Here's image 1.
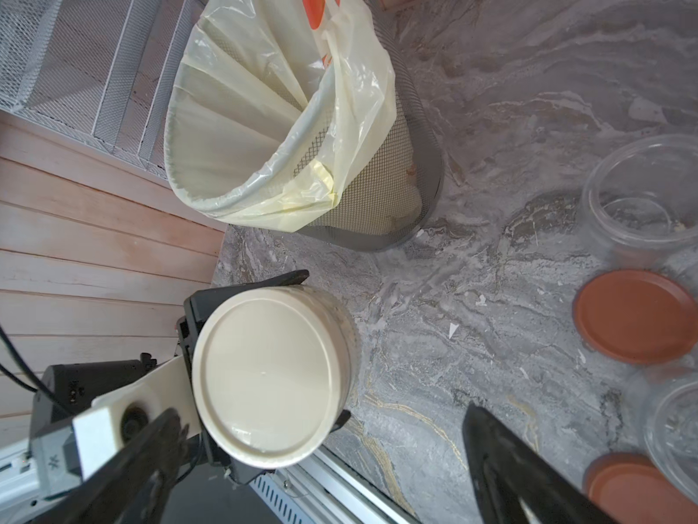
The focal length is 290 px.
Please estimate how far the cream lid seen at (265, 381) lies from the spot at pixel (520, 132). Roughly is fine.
42cm
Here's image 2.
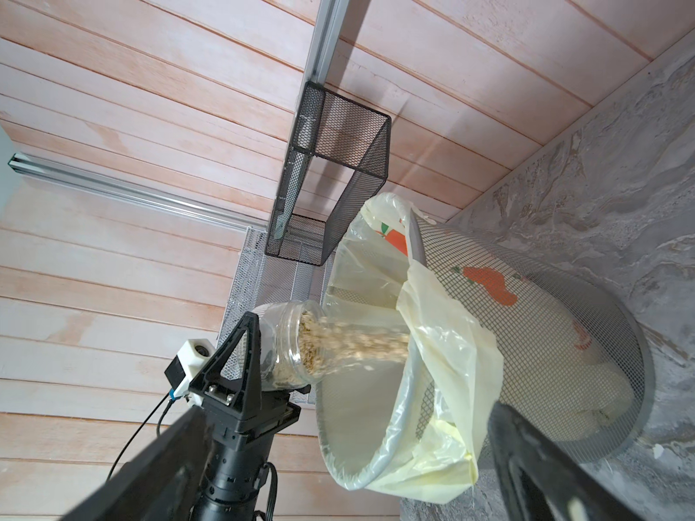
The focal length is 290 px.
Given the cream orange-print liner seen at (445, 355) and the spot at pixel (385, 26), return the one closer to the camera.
the cream orange-print liner seen at (445, 355)
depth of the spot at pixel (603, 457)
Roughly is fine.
31cm
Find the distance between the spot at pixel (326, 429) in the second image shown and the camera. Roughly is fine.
33cm
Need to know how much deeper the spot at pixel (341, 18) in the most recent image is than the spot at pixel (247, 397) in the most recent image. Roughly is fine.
11cm
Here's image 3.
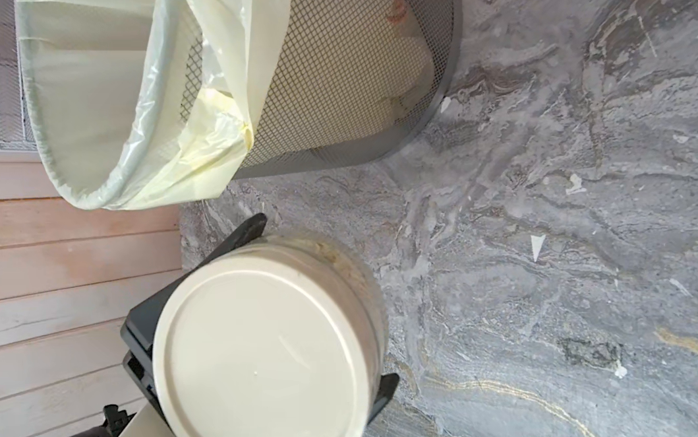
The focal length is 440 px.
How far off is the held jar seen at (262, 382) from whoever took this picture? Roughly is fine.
15cm
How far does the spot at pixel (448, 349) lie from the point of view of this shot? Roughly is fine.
43cm
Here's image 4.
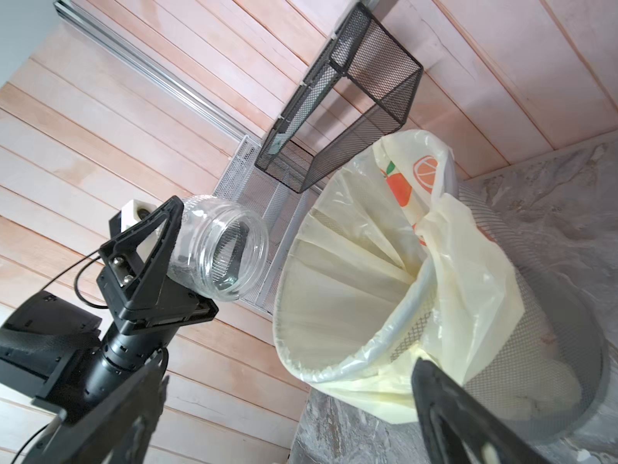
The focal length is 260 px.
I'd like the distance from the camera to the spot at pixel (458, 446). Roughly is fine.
8cm
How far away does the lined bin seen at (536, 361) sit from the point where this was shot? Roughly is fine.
26cm
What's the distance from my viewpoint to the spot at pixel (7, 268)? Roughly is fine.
49cm
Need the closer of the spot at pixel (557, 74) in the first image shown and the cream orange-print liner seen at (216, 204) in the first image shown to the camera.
the cream orange-print liner seen at (216, 204) in the first image shown
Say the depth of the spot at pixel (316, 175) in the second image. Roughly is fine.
63cm
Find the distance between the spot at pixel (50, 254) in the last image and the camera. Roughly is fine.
52cm
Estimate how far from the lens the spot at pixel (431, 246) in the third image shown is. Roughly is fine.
43cm
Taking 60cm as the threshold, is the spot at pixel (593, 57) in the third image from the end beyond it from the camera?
nope
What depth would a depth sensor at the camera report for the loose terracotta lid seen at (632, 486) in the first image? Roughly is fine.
28cm
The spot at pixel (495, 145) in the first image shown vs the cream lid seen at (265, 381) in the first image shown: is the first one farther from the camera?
yep
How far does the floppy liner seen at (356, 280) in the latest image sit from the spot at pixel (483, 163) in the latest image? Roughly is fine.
37cm
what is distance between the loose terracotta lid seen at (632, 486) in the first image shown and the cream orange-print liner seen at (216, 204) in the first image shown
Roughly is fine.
42cm
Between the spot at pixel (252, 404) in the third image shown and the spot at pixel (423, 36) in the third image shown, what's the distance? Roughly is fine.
31cm
